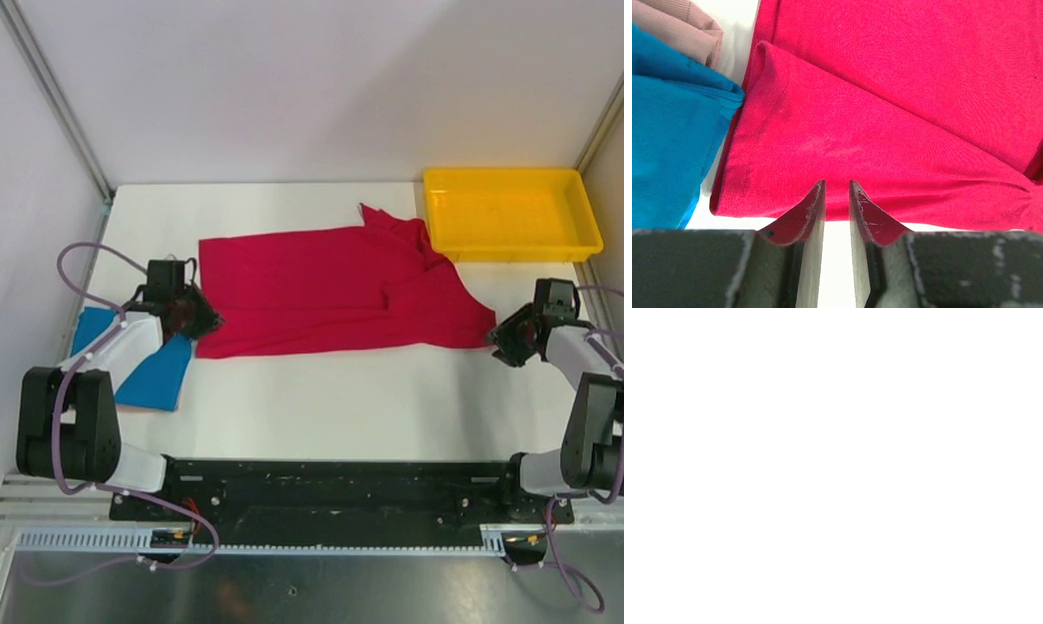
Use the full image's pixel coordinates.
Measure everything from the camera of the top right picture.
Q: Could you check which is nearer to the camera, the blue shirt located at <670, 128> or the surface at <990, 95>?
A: The blue shirt located at <670, 128>
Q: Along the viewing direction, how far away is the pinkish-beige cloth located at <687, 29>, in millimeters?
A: 116 mm
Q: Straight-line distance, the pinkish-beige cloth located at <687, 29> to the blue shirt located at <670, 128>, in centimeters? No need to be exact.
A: 5 cm
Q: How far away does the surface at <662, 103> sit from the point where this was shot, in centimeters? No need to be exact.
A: 11 cm
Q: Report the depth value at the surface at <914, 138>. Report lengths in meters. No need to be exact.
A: 0.23 m
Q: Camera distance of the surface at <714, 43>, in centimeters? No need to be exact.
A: 12 cm
